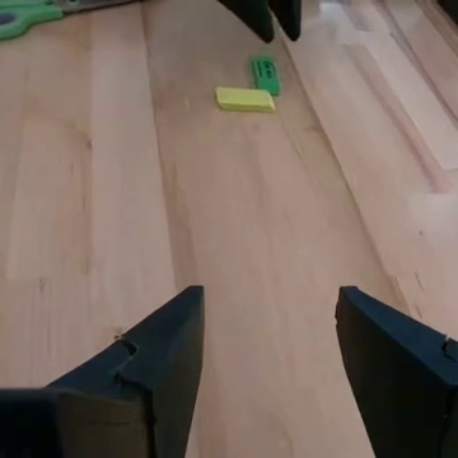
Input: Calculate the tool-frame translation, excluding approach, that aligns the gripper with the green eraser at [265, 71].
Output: 15 millimetres to the right / 61 millimetres up
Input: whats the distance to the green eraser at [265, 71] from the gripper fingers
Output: 304 millimetres
